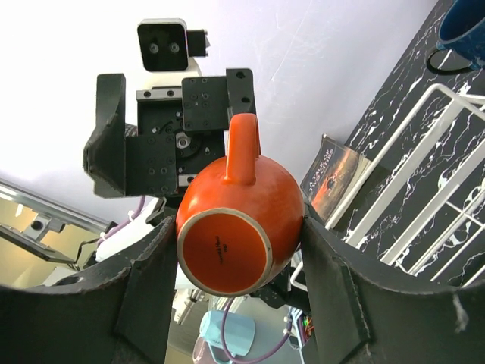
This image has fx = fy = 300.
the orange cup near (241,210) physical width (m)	0.05
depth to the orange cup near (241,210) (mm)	109
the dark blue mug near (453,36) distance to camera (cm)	38
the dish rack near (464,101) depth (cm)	26
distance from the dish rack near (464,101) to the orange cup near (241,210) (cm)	26
